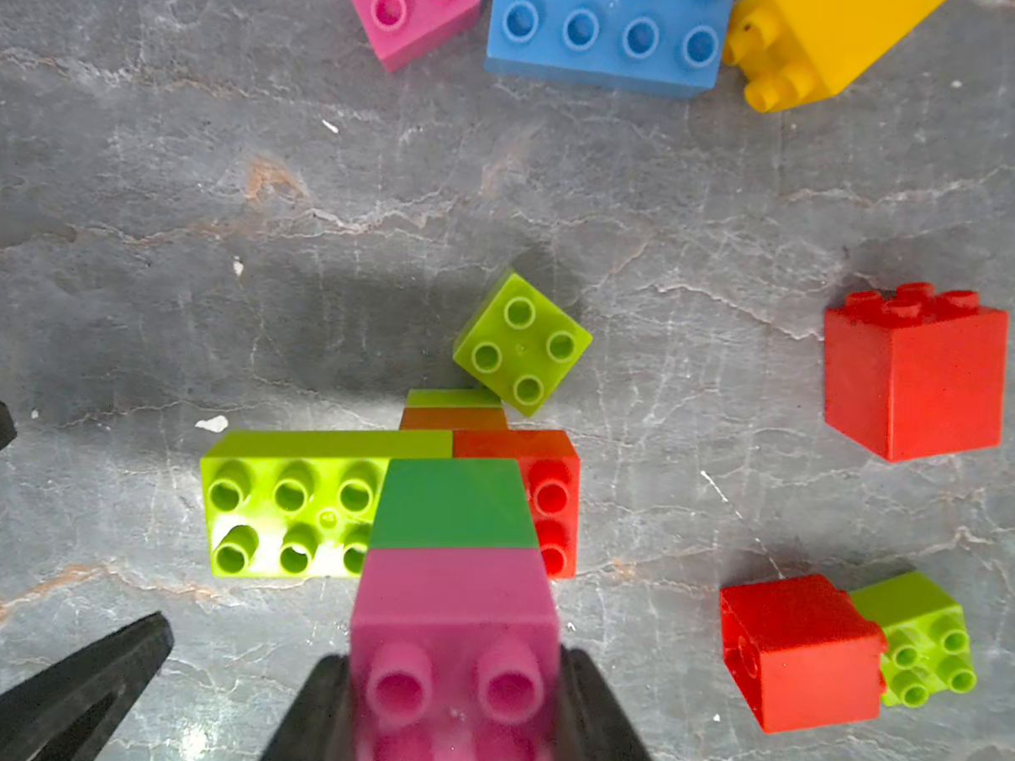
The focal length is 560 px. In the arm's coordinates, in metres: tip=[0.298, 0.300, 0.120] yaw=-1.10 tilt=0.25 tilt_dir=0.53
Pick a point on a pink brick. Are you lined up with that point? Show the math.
Pink brick: at (454, 606)
Where the gripper would land: (454, 680)
Error right in the picture: about 0.001 m
Error up in the picture: about 0.014 m
Picture right, in the arm's axes = (cos(yaw), sin(yaw)) = (cos(-1.10), sin(-1.10)) = (0.454, -0.891)
Picture up, in the arm's axes = (-sin(yaw), cos(yaw)) = (0.891, 0.454)
Move = error right * picture right + error up * picture up = 0.001 * (0.454, -0.891) + 0.014 * (0.891, 0.454) = (0.013, 0.005) m
New position = tip + move = (0.298, 0.300) + (0.013, 0.005) = (0.311, 0.305) m
Distance to move = sqrt(0.013^2 + 0.005^2) = 0.014 m
Lined up (within 0.02 m)? 0.014 < 0.02, so yes
